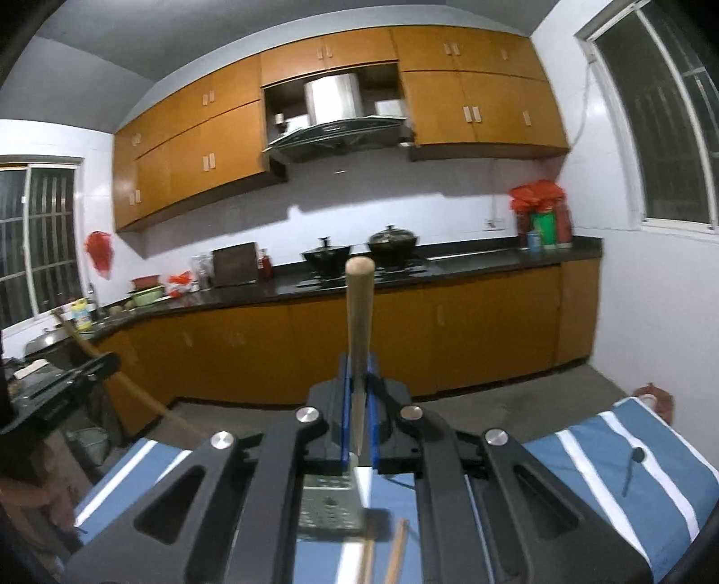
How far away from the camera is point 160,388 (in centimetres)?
159.4

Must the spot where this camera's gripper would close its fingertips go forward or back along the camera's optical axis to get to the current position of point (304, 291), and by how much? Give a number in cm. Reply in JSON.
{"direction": "forward", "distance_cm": 132.8}

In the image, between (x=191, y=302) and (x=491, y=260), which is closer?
(x=491, y=260)

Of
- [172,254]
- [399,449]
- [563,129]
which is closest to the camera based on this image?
[399,449]

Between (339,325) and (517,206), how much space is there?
1456 millimetres

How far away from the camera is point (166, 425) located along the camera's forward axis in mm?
1459

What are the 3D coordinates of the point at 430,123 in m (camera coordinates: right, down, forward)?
(0.427, -0.998, 1.364)

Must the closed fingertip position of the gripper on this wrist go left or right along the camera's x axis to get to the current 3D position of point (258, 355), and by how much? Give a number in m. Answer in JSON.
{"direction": "left", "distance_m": 0.597}

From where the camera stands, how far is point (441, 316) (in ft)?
4.610

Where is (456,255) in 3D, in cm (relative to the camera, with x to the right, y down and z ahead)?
(68.3, -25.7, 181.8)

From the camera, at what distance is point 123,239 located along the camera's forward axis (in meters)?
1.833

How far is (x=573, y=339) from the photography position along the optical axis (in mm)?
1355

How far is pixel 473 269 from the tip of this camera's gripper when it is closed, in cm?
137.4

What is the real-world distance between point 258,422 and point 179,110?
234.1 centimetres

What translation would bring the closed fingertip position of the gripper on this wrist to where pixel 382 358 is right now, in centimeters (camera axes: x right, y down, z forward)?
(13.4, 32.3, 136.1)

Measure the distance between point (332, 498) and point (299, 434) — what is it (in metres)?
0.272

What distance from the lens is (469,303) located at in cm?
137.6

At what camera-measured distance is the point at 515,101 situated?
1.248m

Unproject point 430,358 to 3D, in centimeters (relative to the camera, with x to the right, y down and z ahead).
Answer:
(40.4, 36.6, 147.0)

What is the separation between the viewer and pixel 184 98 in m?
1.401

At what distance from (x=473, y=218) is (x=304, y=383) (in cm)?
159.0

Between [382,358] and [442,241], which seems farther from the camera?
[442,241]

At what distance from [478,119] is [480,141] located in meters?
0.155

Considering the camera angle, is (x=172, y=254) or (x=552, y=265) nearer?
(x=552, y=265)

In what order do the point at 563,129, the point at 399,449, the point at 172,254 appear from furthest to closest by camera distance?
the point at 172,254 > the point at 563,129 > the point at 399,449

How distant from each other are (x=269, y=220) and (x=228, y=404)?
1.412 m

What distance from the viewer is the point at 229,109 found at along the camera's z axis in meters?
1.418
